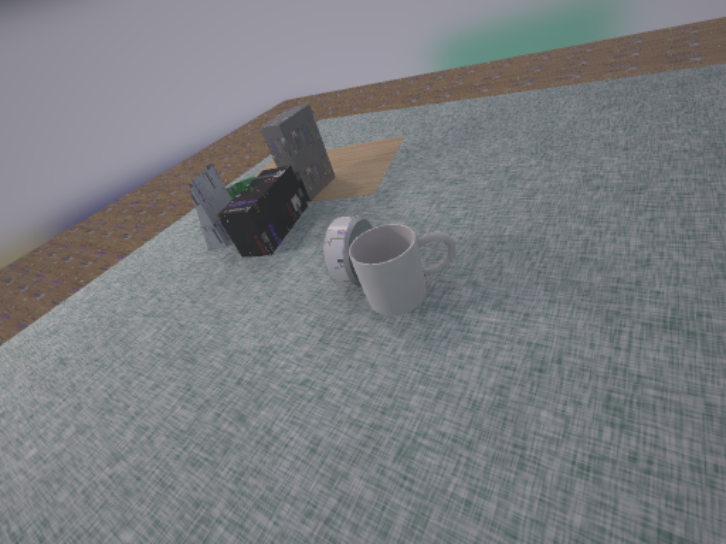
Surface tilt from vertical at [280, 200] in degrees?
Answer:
Approximately 0 deg
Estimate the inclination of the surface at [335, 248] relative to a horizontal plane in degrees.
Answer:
Approximately 49 deg
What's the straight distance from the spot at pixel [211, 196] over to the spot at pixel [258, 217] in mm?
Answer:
Approximately 142 mm
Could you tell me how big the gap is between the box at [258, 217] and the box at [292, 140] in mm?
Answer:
Approximately 18 mm
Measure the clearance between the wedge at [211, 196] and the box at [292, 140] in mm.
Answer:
Approximately 104 mm
